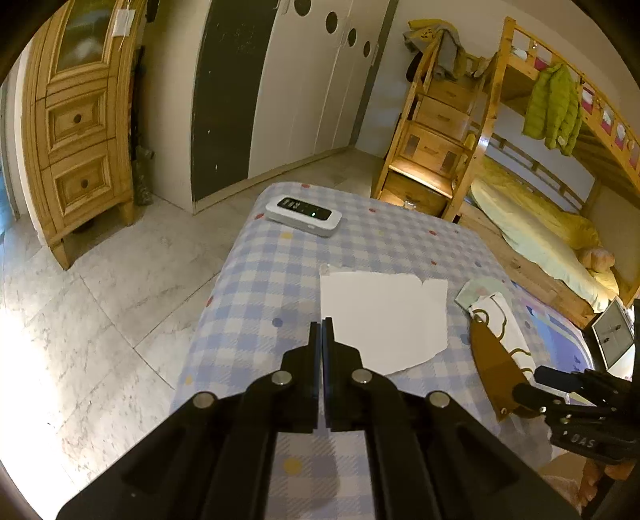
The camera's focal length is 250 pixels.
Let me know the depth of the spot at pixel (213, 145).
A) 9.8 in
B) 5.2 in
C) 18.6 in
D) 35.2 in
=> D)
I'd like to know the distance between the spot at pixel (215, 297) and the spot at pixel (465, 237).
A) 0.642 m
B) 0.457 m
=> B)
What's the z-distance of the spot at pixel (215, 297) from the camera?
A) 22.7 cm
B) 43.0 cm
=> A)
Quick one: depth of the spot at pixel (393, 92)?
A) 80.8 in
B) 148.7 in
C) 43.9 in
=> A)
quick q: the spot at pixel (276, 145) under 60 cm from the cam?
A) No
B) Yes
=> A)
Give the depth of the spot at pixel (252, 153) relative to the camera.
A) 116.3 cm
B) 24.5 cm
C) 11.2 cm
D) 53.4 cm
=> A)
